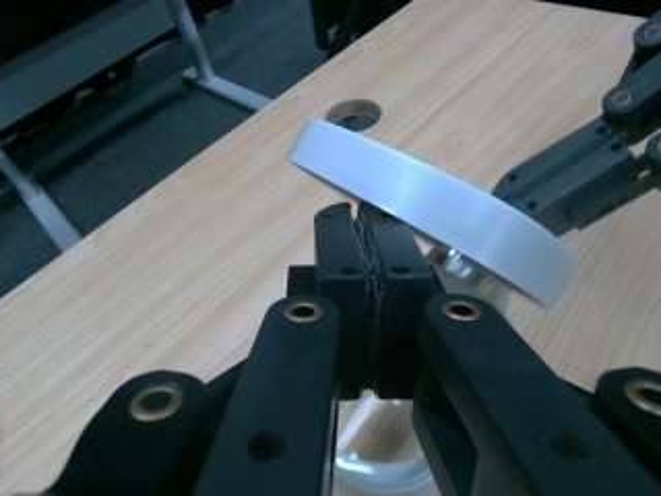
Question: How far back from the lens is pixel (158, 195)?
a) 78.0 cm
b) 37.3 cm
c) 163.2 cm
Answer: b) 37.3 cm

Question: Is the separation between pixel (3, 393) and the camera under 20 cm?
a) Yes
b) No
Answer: b) No

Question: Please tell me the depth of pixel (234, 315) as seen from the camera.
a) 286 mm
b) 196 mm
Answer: a) 286 mm

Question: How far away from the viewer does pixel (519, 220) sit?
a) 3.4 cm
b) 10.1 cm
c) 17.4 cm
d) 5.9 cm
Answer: b) 10.1 cm

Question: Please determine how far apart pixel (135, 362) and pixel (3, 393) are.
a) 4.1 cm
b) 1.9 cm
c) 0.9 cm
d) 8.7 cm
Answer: d) 8.7 cm

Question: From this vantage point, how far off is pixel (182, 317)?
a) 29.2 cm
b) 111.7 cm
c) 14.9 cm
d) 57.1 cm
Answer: a) 29.2 cm

